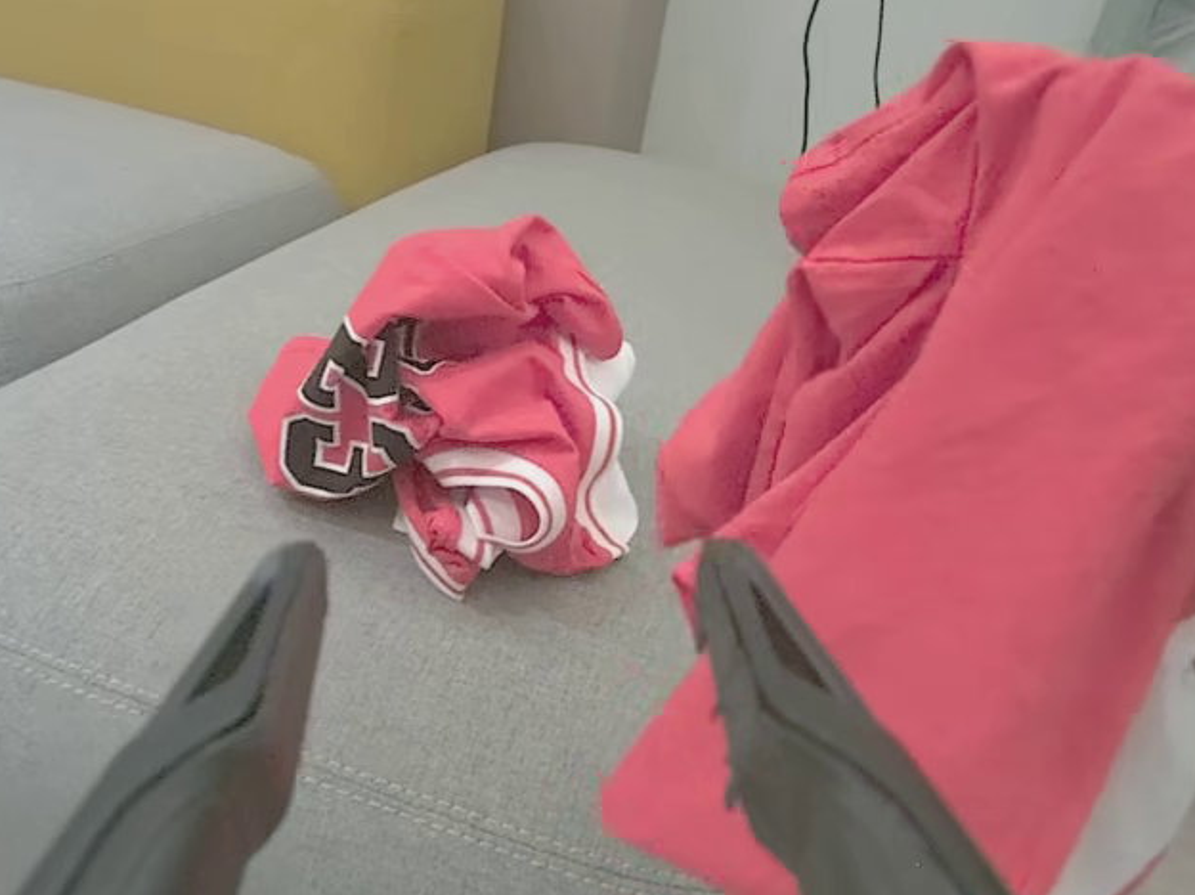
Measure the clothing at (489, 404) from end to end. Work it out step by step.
Real size ≈ 18.8 cm
Edges: (260, 454), (632, 374)
Size in the image = sqrt((632 - 260)^2 + (454 - 374)^2) = 381 px
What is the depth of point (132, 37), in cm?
120.1
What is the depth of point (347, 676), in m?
0.39
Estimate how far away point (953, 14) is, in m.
1.25
